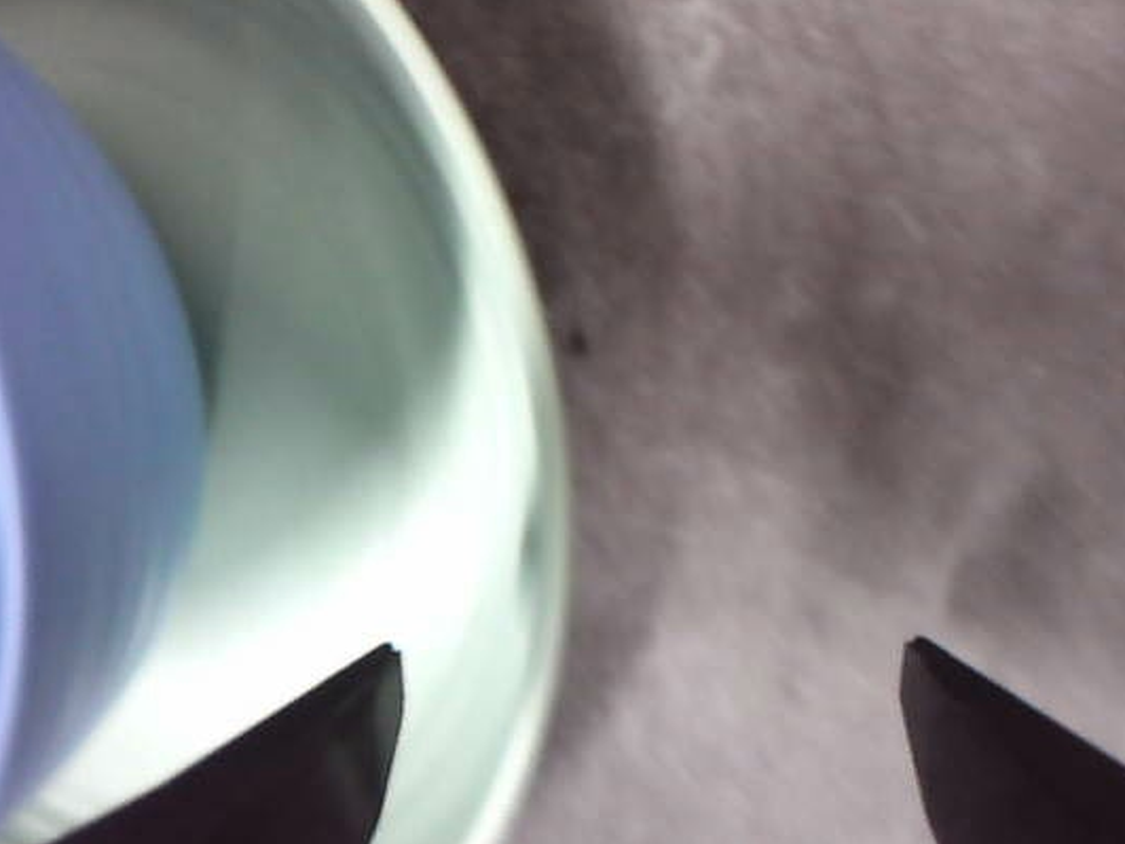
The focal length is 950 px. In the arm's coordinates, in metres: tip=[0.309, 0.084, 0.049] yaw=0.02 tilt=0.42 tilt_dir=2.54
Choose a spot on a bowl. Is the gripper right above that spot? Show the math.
Bowl: at (41, 407)
Going straight down, the gripper lands at: (706, 619)
Error right in the image ≈ -0.057 m
Error up in the image ≈ 0.034 m
Image right, in the arm's axes = (cos(yaw), sin(yaw)) = (cos(0.02), sin(0.02)) = (1.000, 0.020)
Image up, in the arm's axes = (-sin(yaw), cos(yaw)) = (-0.020, 1.000)
Move = error right × image right + error up × image up = -0.057 × (1.000, 0.020) + 0.034 × (-0.020, 1.000) = (-0.058, 0.033) m
Goal = tip + move = (0.309, 0.084) + (-0.058, 0.033) = (0.251, 0.117) m
Length of the move = √((-0.058)² + 0.033²) = 0.067 m
Lined up (within 0.02 m)? 0.067 ≥ 0.02, so no
